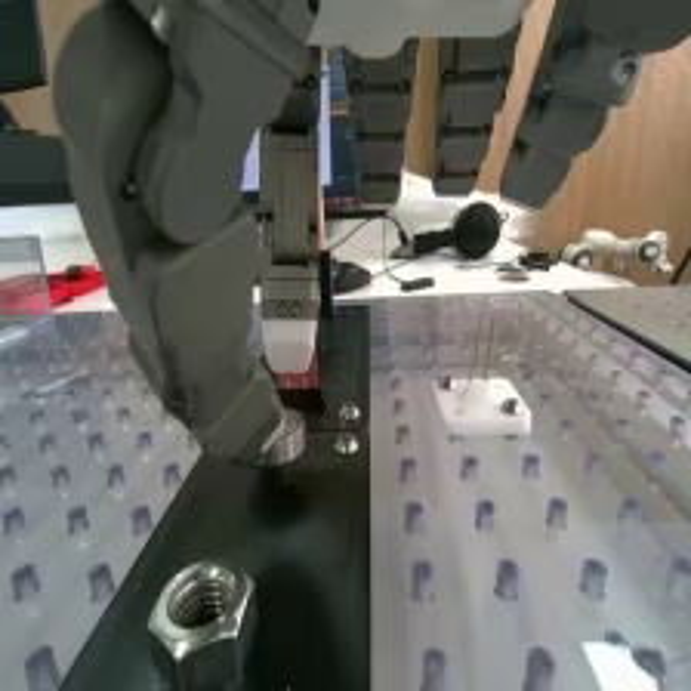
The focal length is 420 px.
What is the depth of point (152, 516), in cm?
15.1
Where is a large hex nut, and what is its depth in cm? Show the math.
Pixel: (198, 637)
Endpoints: (149, 626), (254, 626)
Apparent span = 254 - 149 = 105 px
Real span: about 2.0 cm
Depth = focal length * real span / apparent span = 420 * 2.0 / 105 = 8.0 cm
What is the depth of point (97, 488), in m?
0.168
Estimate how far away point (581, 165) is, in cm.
241.4
